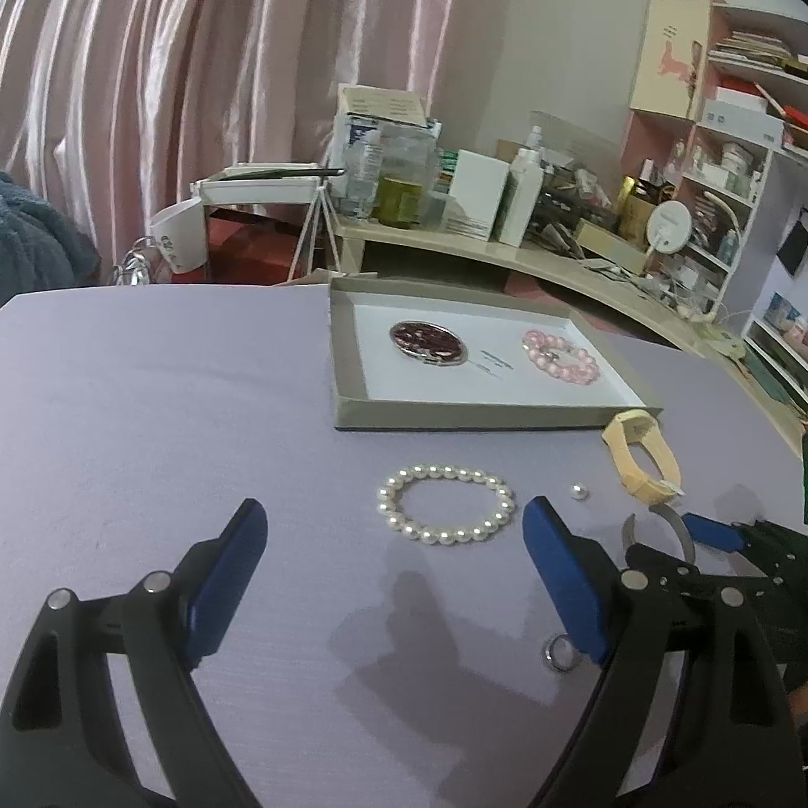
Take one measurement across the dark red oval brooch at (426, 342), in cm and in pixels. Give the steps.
Physical size ≈ 7.3 cm
Edge pixels: (389, 333), (467, 353)
Apparent size = √((467 - 389)² + (353 - 333)²) = 81 px
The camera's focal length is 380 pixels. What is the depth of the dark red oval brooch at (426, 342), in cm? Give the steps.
Distance = focal length · physical size / apparent size = 380 · 7.3 / 81 = 34.2 cm
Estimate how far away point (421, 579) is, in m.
0.18
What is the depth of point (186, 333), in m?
0.30
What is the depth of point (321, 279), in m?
0.64
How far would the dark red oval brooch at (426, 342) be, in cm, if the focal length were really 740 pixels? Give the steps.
Distance = focal length · physical size / apparent size = 740 · 7.3 / 81 = 66.7 cm
